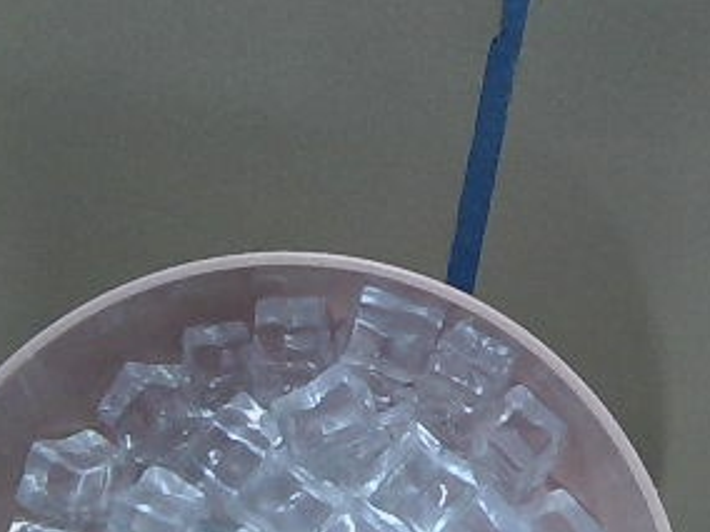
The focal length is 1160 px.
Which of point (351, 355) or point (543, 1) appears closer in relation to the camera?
point (351, 355)

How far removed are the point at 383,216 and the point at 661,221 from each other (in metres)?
0.092

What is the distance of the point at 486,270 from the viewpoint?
380mm

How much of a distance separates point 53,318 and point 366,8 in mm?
146

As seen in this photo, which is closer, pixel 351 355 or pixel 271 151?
pixel 351 355

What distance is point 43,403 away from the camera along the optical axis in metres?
0.324

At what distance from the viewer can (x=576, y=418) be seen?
0.995 ft

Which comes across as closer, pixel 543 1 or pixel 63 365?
pixel 63 365

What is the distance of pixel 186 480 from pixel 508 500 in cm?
9.3

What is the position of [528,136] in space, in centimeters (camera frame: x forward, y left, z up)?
(37.7, -5.7, 4.3)

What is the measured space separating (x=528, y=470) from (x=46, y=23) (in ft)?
0.703

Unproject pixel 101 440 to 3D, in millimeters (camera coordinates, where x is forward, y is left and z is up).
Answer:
(346, 74, -51)

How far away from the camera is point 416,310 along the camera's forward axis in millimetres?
312

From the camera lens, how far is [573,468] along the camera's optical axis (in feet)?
1.084

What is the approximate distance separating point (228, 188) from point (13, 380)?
0.111m

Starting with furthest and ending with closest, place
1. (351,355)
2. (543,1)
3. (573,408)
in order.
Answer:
(543,1) > (351,355) > (573,408)

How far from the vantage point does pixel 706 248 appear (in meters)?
0.373

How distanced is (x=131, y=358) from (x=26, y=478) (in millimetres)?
45

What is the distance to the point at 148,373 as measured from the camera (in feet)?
1.136

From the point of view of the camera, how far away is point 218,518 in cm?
33.7

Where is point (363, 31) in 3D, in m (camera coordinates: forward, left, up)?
(0.381, -0.003, 0.077)

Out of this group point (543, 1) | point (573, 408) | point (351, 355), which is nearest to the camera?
point (573, 408)

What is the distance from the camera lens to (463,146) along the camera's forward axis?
379 millimetres
